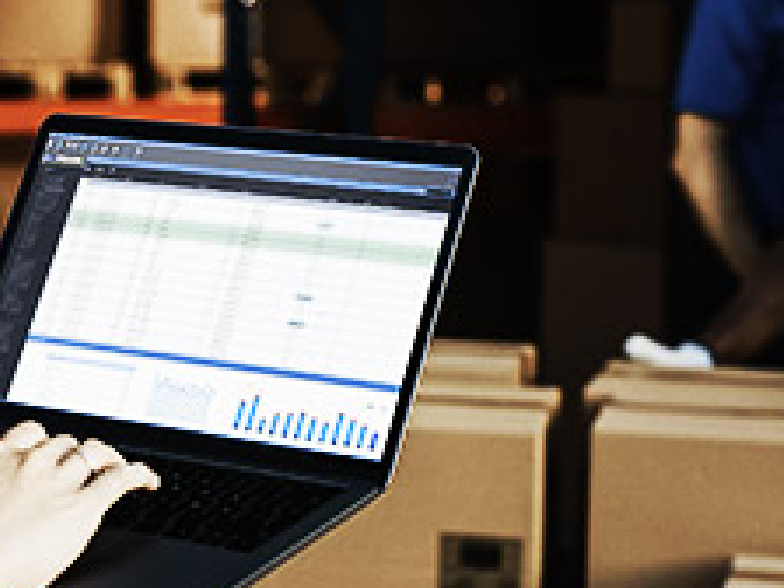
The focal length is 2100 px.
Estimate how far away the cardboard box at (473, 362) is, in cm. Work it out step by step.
Endpoints: (426, 359), (537, 365)
True size ≈ 15.3 cm
Size in pixels = √((537 − 426)² + (365 − 359)²) = 111 px
Distance = focal length × true size ÷ size in pixels = 2100 × 15.3 ÷ 111 = 289.5 cm
